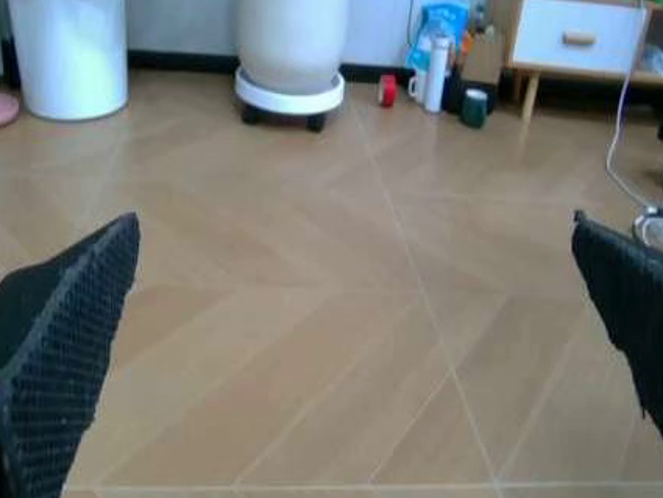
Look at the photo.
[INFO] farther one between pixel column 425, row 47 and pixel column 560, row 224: pixel column 425, row 47
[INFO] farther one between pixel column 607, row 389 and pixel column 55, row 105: pixel column 55, row 105
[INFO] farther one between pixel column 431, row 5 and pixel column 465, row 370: pixel column 431, row 5
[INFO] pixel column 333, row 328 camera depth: 1.0 m
